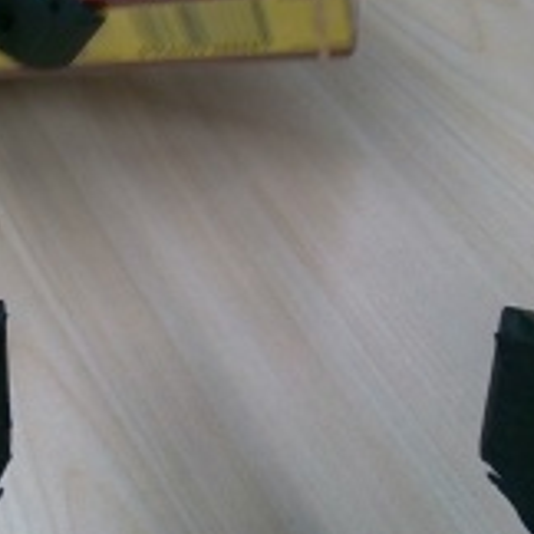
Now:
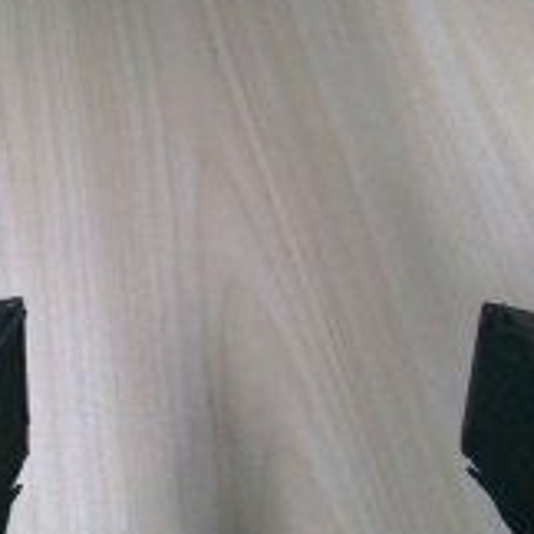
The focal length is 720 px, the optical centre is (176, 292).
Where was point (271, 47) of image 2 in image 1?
[47, 201]
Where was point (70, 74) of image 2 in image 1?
out of view
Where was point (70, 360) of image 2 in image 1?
out of view
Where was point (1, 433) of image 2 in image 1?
on the gripper
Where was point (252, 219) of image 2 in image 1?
[63, 389]
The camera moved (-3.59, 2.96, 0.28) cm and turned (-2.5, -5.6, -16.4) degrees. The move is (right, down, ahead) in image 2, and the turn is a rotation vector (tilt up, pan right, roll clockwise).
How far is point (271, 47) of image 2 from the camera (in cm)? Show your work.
Match in image 1: (47, 201)
Lens distortion: small
Without the rotation = (47, 201) rotated by (2.5, 5.6, 16.4) degrees = (152, 148)
Disparity in x = 152 - 271 = -119 px
Pixels from centre = 152 - 176 = -24 px
Depth = (focal length · move right - pixels from centre · move ahead) / disparity = (720 · (-3.59) - (-24) · 0.28) / (-119) = (-2584.8 - (-6.72)) / (-119) = -2578.08 / (-119) = 21.7 cm
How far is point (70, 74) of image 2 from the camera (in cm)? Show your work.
Match in image 1: out of view, so can't triangulate
Depth ≈ 21.4 cm
